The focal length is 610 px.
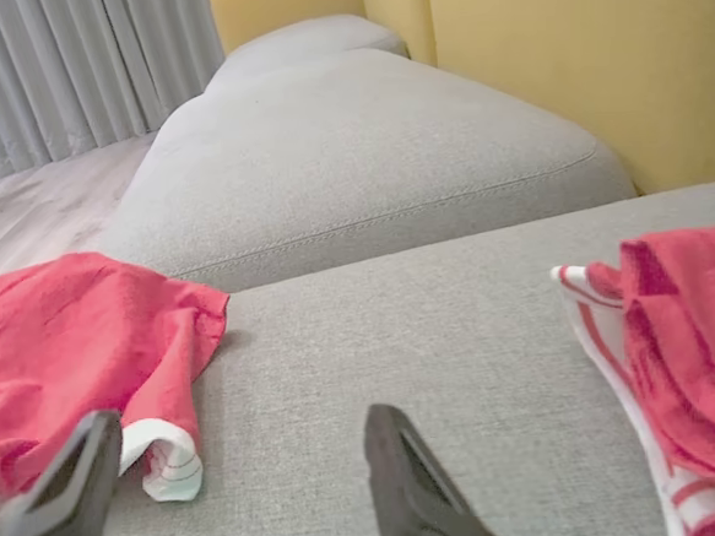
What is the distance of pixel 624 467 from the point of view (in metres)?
0.20

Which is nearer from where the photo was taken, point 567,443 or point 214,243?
point 567,443

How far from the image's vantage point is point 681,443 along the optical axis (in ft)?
0.55

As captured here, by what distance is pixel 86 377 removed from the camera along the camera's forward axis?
243mm

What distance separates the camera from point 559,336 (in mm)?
269

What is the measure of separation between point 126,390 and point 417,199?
394mm

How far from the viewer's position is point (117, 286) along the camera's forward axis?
29.1 cm

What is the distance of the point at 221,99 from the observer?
4.062ft

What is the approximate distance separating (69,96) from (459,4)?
9.480ft

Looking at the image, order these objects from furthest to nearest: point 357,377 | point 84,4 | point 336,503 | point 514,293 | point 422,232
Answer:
point 84,4, point 422,232, point 514,293, point 357,377, point 336,503

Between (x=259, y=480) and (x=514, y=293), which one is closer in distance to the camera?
(x=259, y=480)

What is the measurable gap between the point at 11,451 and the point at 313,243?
15.59 inches

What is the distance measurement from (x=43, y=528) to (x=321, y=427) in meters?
0.17

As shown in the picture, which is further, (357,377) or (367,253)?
(367,253)

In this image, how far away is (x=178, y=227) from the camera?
0.62 m

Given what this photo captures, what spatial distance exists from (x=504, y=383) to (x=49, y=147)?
386.8cm

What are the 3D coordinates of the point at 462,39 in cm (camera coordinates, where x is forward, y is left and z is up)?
(128.2, -18.7, 41.8)

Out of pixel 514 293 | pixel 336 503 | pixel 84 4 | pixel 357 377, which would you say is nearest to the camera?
pixel 336 503

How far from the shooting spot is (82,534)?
0.247ft

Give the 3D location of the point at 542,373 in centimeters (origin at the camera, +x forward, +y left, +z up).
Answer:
(24.7, -7.0, -4.1)

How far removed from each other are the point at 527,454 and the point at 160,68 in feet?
12.00

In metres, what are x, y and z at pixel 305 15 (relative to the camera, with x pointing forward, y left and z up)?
(2.690, 0.225, 1.019)

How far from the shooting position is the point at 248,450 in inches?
8.96
